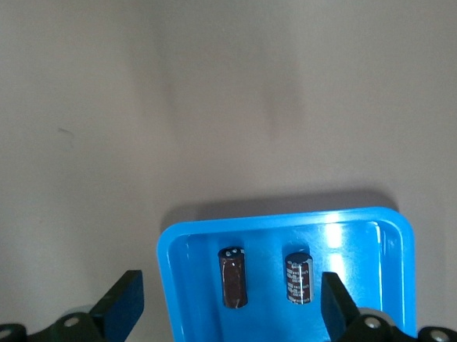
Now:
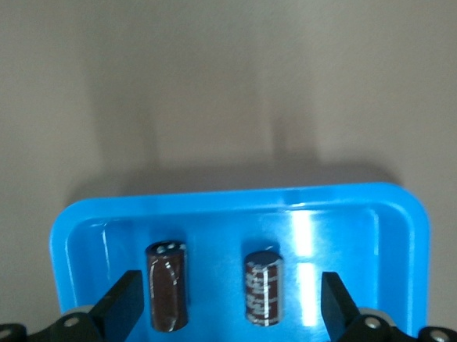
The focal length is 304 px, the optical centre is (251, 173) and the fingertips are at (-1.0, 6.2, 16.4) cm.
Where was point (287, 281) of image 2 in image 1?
[316, 273]
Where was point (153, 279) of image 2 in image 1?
[224, 274]
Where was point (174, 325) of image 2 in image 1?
[238, 304]
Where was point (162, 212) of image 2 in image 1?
[226, 230]
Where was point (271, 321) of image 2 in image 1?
[305, 300]
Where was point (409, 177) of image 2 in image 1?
[402, 198]
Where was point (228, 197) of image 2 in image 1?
[272, 219]
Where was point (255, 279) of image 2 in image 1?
[293, 273]
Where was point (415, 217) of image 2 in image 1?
[403, 231]
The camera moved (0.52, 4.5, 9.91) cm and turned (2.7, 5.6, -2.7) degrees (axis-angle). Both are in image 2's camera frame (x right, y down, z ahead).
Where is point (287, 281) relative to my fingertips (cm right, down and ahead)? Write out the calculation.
Same point in image 1: (316, 273)
Lens distortion: small
With the camera's turn undone = (316, 273) rotated by (-2.7, -5.6, 2.7) degrees = (281, 290)
Parallax in y = 290 − 281 = 9 px, too small to triangulate
Estimated depth ≈ 24.3 cm
Right of the camera = (x − centre x) × depth ÷ focal length = (287 − 251) × 24.3 ÷ 304 = 2.9 cm
Down from the camera = (y − centre y) × depth ÷ focal length = (281 − 173) × 24.3 ÷ 304 = 8.6 cm
From the fingertips = (right, down, depth) − fingertips = (2.9, 8.6, 24.3) − (-1.0, 6.2, 16.4) = (3.9, 2.4, 7.9) cm
Is that point where the fingertips would close? no
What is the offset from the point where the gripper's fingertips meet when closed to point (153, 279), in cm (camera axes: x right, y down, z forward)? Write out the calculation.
Same point in image 1: (224, 274)
Lens distortion: small
With the camera's turn undone = (224, 274) rotated by (-2.7, -5.6, 2.7) degrees = (188, 290)
Parallax in x = 188 − 153 = 35 px
Pixels from centre = 188 − 251 = -63 px
Depth = (focal length × move right − pixels from centre × move ahead) ÷ parallax = (304 × 0.52 − (-63) × 9.91) ÷ 35 = (158.08 − (-624.33)) ÷ 35 = 782.41 ÷ 35 = 22.4 cm
Right of the camera = (x − centre x) × depth ÷ focal length = (153 − 251) × 22.4 ÷ 304 = -7.2 cm
Down from the camera = (y − centre y) × depth ÷ focal length = (279 − 173) × 22.4 ÷ 304 = 7.8 cm
From the fingertips = (right, down, depth) − fingertips = (-7.2, 7.8, 22.4) − (-1.0, 6.2, 16.4) = (-6.2, 1.6, 6.0) cm
Is that point where the fingertips would close? no
